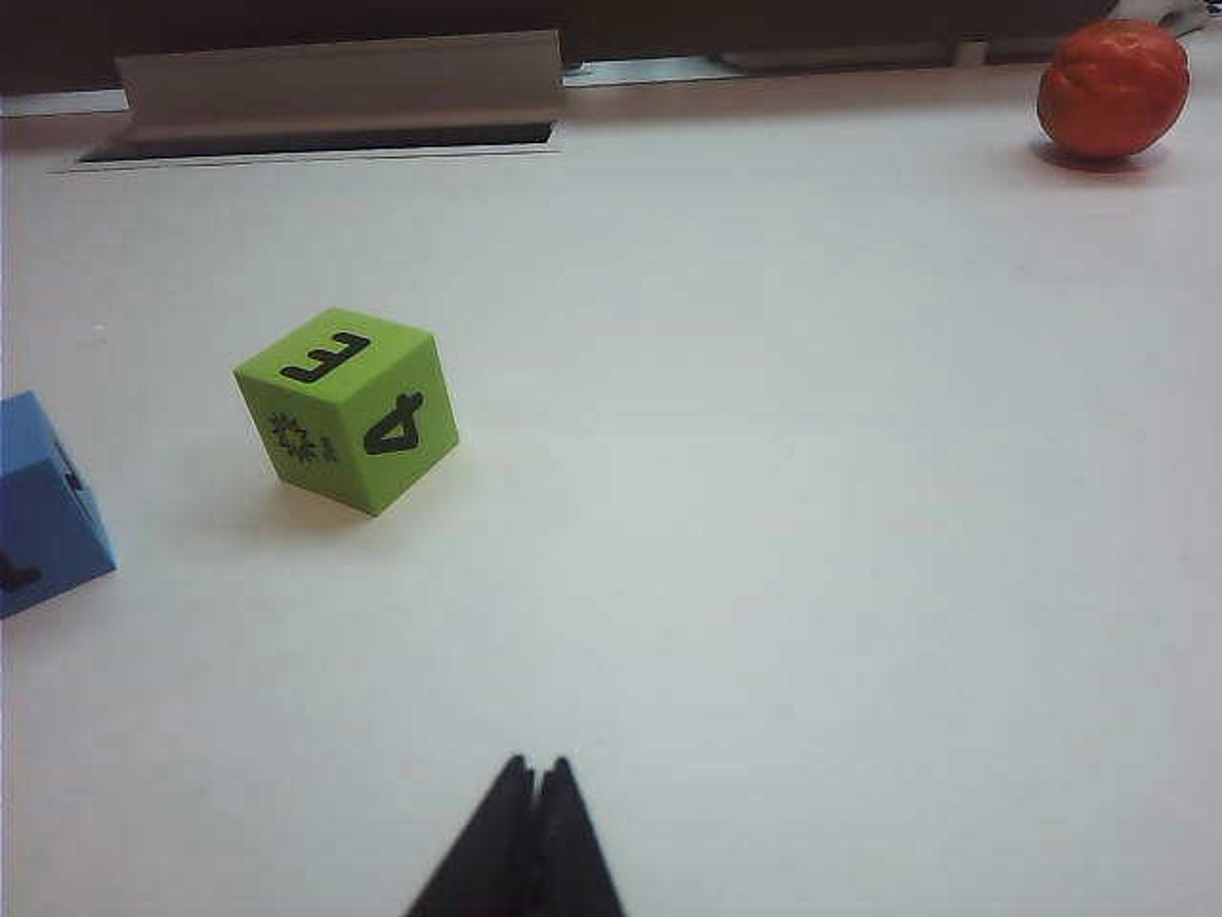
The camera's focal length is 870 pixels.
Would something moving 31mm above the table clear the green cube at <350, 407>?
no

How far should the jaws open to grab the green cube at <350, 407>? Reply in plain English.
Side to side, the width of the green cube at <350, 407> is about 75mm.

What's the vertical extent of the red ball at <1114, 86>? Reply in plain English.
The red ball at <1114, 86> rises 72mm from the table.

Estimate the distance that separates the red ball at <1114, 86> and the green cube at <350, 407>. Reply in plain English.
The Euclidean distance from the red ball at <1114, 86> to the green cube at <350, 407> measures 446mm.

